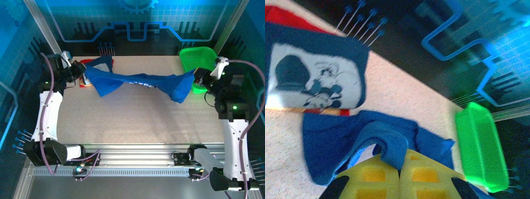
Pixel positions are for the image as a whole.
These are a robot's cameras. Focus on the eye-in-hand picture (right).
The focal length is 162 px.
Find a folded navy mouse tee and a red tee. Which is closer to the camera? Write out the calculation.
Folded navy mouse tee: pixel (314, 74), depth ≈ 32.8 cm
Red tee: pixel (285, 16), depth ≈ 36.3 cm
Depths: 32.8 < 36.3
Closer: folded navy mouse tee
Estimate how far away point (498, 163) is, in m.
0.783
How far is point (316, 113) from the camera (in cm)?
36.3
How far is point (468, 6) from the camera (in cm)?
40.9
